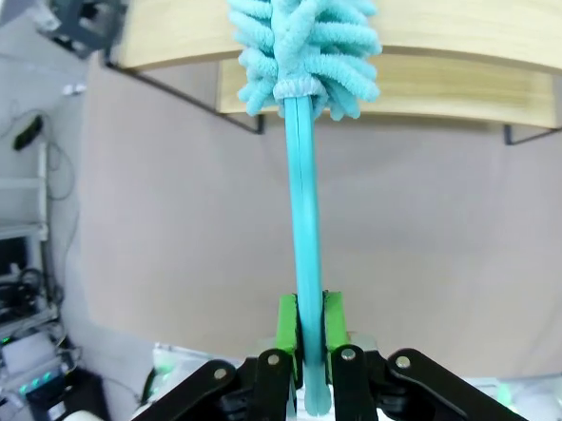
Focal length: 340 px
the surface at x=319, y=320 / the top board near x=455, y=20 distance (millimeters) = 179
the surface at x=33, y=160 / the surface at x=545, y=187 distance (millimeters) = 2471
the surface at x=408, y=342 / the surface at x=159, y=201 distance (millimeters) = 493
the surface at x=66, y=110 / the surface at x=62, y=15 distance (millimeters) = 643
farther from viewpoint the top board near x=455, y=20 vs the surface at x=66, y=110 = surface at x=66, y=110
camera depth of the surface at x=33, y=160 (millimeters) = 1821
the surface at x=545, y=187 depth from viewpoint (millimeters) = 439
